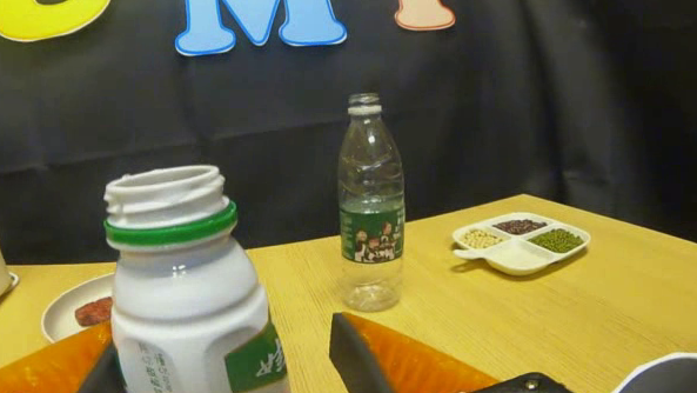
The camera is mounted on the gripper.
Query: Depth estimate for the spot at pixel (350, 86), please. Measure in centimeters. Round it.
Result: Roughly 72cm
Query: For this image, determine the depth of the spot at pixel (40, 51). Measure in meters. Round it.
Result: Roughly 0.47m
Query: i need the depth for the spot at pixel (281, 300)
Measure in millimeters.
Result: Roughly 403mm
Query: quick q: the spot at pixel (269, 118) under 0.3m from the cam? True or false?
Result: False
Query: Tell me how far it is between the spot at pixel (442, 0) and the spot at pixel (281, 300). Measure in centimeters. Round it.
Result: Roughly 80cm
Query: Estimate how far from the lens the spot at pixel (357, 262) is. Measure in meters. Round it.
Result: Roughly 0.35m
